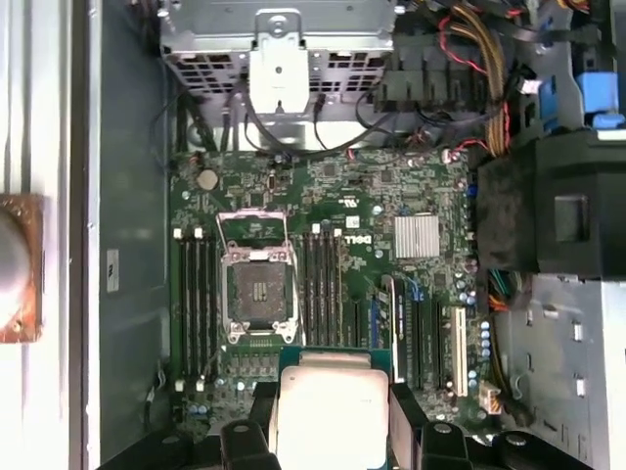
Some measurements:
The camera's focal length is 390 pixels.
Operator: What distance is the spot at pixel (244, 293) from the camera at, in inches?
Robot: approx. 15.3 inches
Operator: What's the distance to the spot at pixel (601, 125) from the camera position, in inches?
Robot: approx. 10.4 inches
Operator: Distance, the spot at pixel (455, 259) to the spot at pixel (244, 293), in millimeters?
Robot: approx. 216 millimeters
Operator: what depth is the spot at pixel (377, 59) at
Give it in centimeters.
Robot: approx. 33.7 centimeters
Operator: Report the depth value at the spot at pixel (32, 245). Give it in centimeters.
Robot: approx. 40.2 centimeters
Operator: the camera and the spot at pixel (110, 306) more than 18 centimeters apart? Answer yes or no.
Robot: yes
